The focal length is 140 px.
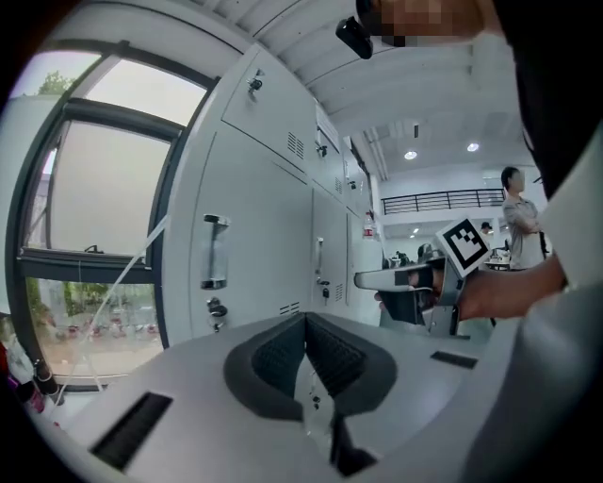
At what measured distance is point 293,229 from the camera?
33.5 centimetres

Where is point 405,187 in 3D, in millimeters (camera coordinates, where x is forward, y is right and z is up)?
(5117, 4431, 2326)

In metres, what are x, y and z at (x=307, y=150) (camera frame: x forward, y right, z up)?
(0.403, 0.016, 0.286)

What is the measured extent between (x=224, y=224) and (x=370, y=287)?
0.24m

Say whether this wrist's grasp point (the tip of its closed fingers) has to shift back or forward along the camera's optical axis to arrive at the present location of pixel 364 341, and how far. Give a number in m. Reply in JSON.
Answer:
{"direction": "back", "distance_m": 0.049}

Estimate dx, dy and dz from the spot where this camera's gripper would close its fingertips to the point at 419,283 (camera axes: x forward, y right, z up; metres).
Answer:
(0.044, 0.149, -0.003)

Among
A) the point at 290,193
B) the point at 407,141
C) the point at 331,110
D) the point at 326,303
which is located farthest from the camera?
the point at 407,141

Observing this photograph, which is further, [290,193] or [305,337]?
[290,193]

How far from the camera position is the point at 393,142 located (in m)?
3.96

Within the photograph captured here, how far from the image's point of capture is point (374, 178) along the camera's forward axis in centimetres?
538.5

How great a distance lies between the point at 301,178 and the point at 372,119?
5.381 feet

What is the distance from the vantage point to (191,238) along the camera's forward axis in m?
0.16

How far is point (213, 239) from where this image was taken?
0.617ft

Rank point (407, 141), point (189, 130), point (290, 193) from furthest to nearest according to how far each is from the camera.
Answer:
point (407, 141), point (290, 193), point (189, 130)

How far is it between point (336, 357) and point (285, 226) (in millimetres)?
273

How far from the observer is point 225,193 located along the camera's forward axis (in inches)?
8.06

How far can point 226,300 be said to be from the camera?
19.7 centimetres

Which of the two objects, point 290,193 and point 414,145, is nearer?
point 290,193

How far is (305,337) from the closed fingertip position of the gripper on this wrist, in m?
0.03

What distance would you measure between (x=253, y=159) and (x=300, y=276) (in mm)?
281

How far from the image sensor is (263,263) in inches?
10.25

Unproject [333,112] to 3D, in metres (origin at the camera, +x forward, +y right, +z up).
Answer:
(1.409, 0.386, 1.619)

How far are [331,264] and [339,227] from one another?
0.16 m

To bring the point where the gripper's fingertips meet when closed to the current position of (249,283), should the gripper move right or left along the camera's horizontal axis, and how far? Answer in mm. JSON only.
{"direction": "left", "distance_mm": 100}

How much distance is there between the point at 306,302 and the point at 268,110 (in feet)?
1.66

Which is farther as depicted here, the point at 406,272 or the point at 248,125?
the point at 248,125

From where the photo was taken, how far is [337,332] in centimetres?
7.4
